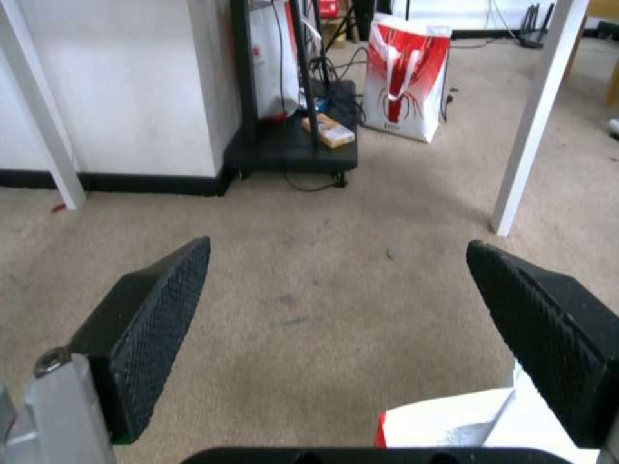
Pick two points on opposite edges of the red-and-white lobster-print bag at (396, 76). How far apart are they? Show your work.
Actual size: about 27.8 cm
Opposite edges: (366, 73), (443, 83)
Apparent size = sqrt((443 - 366)^2 + (83 - 73)^2) = 78 px
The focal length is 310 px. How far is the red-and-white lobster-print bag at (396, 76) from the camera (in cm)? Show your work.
Depth = focal length * actual size / apparent size = 310 * 27.8 / 78 = 110.5 cm
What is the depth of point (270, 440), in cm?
47.3
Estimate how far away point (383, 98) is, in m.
1.179
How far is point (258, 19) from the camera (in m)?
0.922
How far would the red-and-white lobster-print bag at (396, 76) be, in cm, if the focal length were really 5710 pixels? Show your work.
Depth = focal length * actual size / apparent size = 5710 * 27.8 / 78 = 2035.1 cm
